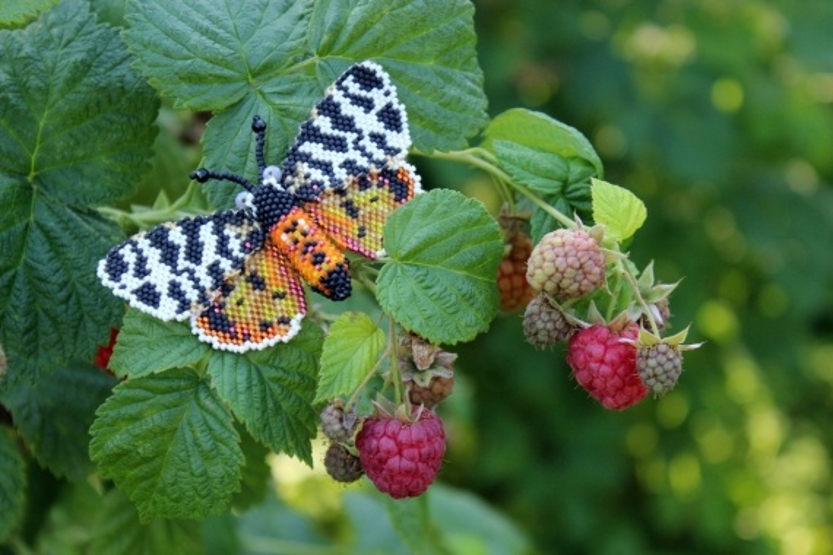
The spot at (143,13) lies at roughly 0.454 meters from the camera.
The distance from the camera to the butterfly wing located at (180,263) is 0.441 meters.
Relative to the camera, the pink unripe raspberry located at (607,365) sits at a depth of 0.441 meters.
